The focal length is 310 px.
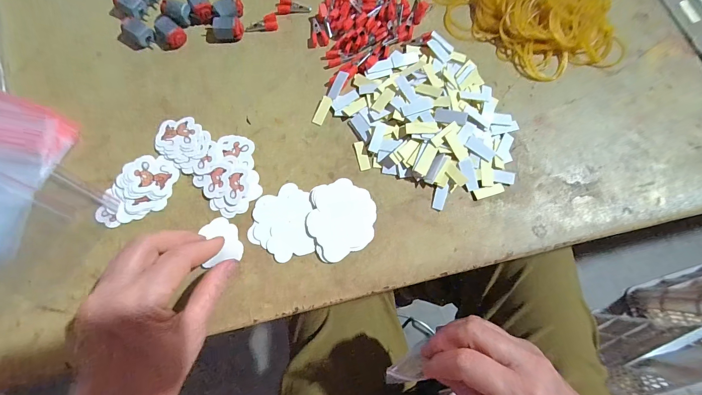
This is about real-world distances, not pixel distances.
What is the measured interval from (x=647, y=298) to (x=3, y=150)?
4.469ft

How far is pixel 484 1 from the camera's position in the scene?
324mm

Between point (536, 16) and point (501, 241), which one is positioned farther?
point (536, 16)

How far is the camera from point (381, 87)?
0.302 metres

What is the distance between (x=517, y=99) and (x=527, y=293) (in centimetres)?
22.8

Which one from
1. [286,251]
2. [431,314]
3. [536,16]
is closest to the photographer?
[286,251]

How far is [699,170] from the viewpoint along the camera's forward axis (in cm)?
28.5

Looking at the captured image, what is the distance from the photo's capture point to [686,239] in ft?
2.897

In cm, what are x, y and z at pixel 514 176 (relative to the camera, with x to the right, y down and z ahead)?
(15.0, -1.9, 28.9)

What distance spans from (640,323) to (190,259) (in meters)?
0.991

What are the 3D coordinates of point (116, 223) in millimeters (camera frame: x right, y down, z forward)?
(-208, 23, 278)

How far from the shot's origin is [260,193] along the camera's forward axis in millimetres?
286

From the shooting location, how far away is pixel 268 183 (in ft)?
0.948

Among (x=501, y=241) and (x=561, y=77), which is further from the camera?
(x=561, y=77)

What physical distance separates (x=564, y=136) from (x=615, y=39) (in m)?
0.117

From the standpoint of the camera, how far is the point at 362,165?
0.295m

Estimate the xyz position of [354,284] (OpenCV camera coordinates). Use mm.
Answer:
(3, 74, 269)

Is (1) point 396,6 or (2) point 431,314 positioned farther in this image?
(2) point 431,314

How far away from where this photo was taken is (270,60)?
32.2 cm

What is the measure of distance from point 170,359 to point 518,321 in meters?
0.370

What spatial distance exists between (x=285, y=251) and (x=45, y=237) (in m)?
0.211

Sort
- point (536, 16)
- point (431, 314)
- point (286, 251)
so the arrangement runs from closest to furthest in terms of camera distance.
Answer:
point (286, 251) < point (536, 16) < point (431, 314)

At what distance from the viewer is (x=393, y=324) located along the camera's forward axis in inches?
16.21
